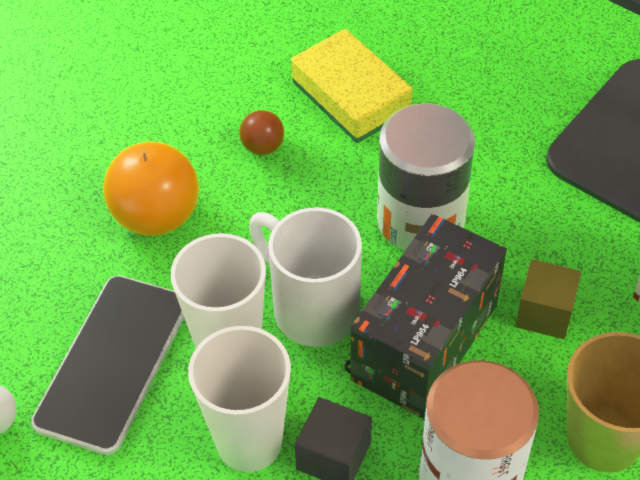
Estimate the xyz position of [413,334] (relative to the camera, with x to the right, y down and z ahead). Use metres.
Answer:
(0.067, 0.068, 0.880)

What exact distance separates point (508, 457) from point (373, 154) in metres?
0.370

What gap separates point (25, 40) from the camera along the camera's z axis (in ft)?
3.870

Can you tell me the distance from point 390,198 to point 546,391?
0.634 feet

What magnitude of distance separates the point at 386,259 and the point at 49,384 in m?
0.289

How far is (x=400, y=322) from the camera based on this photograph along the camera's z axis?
886 mm

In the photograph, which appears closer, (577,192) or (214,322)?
(214,322)

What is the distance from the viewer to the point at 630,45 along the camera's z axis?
3.811 feet

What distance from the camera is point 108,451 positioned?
0.909 metres

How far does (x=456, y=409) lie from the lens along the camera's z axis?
80.8cm

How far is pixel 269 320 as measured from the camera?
38.71 inches

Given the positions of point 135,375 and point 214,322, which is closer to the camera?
point 214,322

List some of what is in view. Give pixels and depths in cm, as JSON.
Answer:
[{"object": "ball", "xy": [261, 132], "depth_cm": 105.7}, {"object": "mug", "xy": [312, 256], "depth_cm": 98.3}]

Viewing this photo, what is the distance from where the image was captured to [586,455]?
2.908ft

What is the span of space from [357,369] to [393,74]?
0.303 metres

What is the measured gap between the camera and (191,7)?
120.3cm

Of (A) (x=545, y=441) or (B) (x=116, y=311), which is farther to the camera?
(B) (x=116, y=311)

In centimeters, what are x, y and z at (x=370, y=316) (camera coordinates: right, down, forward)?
(3.7, 5.5, 88.9)
